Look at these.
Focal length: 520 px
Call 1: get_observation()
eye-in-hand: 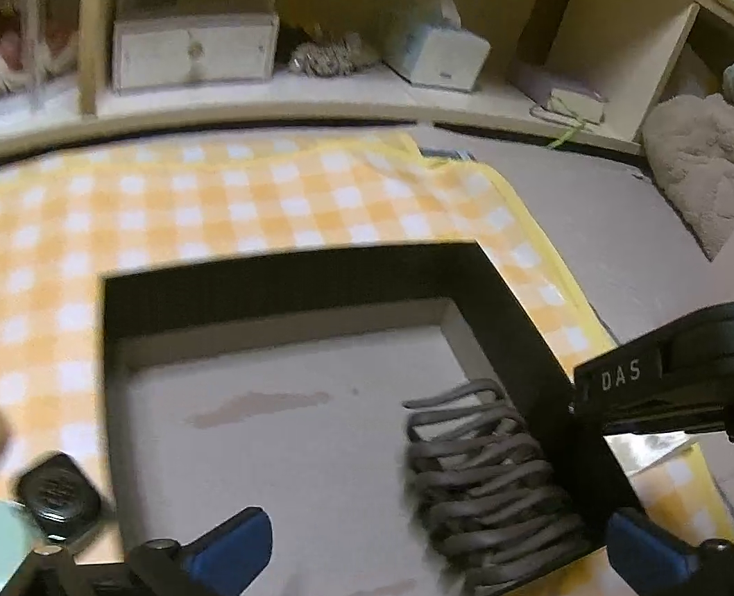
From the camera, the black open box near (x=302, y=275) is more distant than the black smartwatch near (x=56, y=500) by 74 millimetres.
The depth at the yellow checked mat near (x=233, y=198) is 371 millimetres.
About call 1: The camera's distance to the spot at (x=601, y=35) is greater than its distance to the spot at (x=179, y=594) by 614 millimetres.
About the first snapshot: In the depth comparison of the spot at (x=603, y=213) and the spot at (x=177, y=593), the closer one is the spot at (x=177, y=593).
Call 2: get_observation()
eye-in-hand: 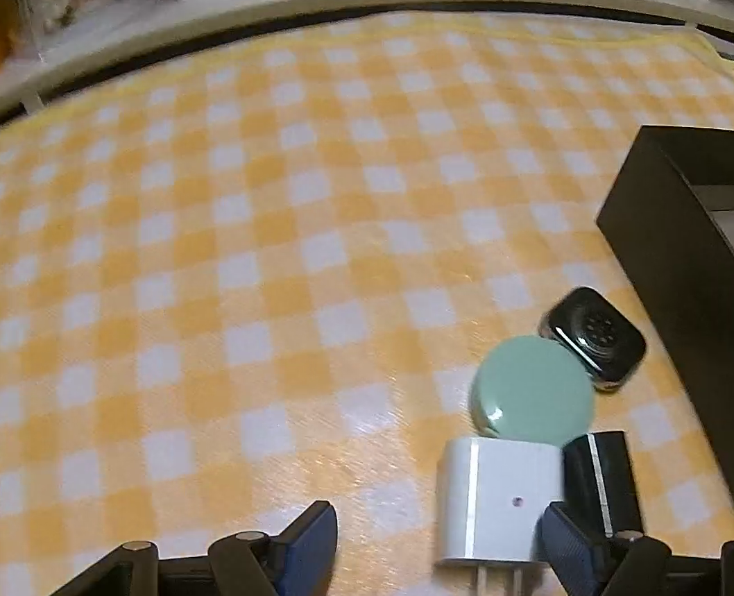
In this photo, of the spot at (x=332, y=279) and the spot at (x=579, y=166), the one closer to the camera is the spot at (x=332, y=279).
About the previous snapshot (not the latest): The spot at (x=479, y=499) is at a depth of 200 millimetres.
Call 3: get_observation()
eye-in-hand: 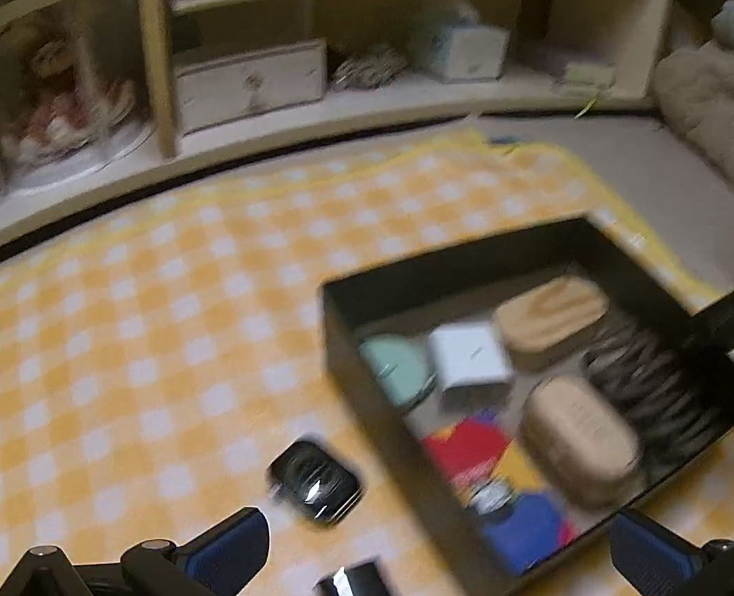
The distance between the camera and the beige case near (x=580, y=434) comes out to 240 millimetres.
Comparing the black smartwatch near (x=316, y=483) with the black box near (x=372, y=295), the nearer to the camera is the black smartwatch.
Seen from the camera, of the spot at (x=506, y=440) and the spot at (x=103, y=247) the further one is the spot at (x=103, y=247).
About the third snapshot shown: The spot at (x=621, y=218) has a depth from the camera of 426 millimetres.
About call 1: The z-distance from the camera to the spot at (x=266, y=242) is 348 millimetres.
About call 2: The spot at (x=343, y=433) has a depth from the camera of 189 millimetres.
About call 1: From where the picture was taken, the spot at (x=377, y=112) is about 543 millimetres away.
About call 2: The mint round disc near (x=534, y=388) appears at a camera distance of 191 millimetres.
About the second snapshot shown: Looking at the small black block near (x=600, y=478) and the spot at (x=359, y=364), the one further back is the spot at (x=359, y=364).
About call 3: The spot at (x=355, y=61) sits 651 millimetres from the camera.
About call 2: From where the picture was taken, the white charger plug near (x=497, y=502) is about 153 millimetres away.
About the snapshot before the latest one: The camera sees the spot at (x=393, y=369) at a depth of 205 millimetres.
